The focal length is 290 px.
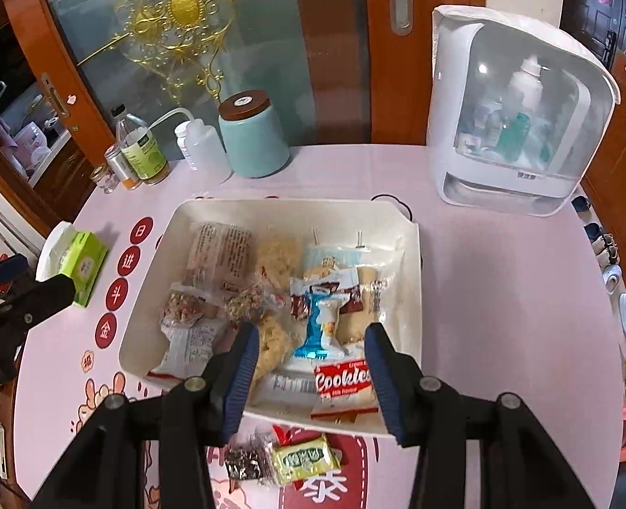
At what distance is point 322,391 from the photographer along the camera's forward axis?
0.848 ft

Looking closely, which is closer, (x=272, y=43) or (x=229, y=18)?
(x=229, y=18)

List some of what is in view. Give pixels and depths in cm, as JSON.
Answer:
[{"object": "yellow-green packet", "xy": [306, 463], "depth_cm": 23.8}, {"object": "dark packet", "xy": [243, 465], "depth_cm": 24.1}, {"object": "round table", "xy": [496, 308], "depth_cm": 31.5}, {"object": "white cabinet", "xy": [519, 117], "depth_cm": 26.8}]

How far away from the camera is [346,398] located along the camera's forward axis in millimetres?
255

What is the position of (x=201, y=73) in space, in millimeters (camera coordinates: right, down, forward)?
(-212, -345, 431)

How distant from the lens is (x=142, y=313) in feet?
0.960

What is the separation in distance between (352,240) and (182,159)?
462 mm

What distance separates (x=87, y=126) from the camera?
0.491m

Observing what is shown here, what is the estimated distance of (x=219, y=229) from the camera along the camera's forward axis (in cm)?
36.4

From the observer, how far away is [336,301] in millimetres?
306

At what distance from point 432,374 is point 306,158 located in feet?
1.364

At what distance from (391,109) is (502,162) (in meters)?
0.245

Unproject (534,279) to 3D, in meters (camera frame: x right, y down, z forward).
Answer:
(0.328, 0.036, 0.324)

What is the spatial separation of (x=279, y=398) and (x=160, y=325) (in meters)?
0.178

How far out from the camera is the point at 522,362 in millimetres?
270

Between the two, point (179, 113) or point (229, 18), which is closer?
point (229, 18)

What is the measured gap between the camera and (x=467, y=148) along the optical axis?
30.9cm
